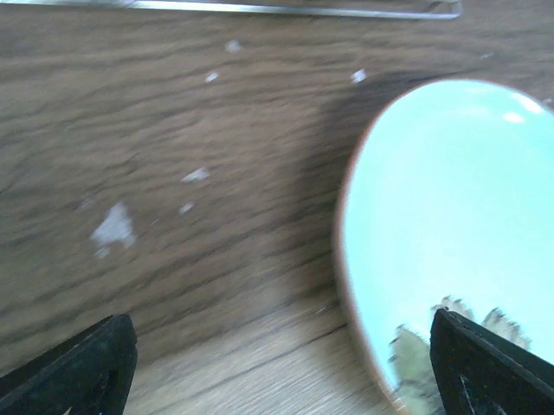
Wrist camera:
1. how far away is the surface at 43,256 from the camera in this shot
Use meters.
0.133 meters
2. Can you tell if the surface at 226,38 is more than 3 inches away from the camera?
yes
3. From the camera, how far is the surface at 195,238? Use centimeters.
15.5 centimeters
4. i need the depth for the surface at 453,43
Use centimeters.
24.3 centimeters
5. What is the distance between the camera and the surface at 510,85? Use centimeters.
25.7 centimeters
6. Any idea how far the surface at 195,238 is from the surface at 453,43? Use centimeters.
23.0 centimeters
